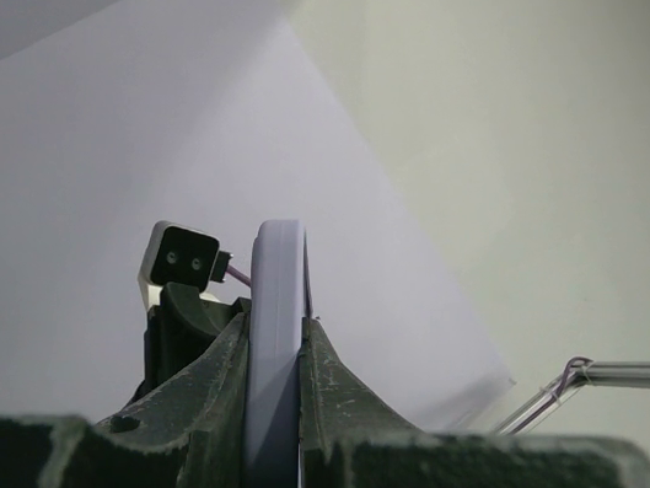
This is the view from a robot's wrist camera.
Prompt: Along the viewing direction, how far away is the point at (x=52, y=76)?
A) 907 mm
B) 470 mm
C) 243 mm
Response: A

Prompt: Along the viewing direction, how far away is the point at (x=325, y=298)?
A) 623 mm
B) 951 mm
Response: B

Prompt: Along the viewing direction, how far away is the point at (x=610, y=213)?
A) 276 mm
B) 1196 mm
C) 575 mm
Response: B

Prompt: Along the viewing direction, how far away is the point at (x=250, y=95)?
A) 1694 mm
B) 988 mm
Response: B

